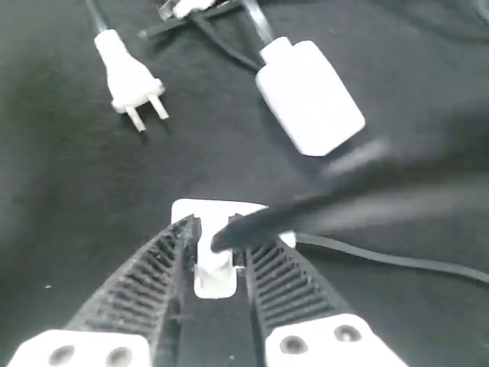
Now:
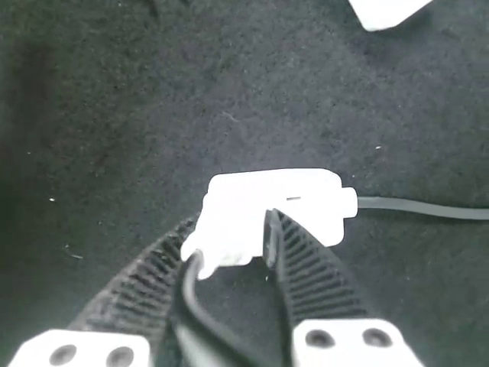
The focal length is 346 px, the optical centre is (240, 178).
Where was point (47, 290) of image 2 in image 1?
out of view
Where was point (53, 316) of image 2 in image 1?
out of view
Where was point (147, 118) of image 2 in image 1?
[134, 218]
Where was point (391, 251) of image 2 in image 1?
hidden
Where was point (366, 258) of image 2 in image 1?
hidden
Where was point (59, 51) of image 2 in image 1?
[69, 166]
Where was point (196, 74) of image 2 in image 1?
[175, 184]
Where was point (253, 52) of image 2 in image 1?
[218, 169]
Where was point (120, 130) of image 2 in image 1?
[110, 227]
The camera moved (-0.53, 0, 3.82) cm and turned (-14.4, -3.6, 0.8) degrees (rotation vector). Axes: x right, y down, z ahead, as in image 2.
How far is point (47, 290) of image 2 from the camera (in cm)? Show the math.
Match in image 1: out of view, so can't triangulate
Estimated depth ≈ 14.6 cm
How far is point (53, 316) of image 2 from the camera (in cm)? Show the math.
Match in image 1: out of view, so can't triangulate
Estimated depth ≈ 14.8 cm
